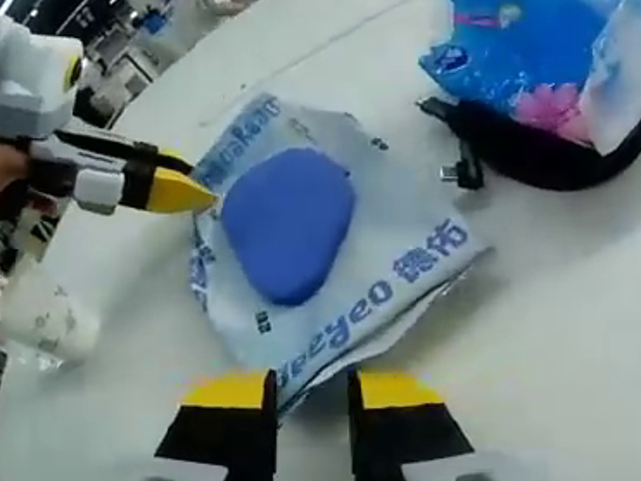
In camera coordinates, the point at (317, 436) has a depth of 122 millimeters.
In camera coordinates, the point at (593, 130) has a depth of 79 millimeters.
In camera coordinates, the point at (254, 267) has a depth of 172 millimeters.
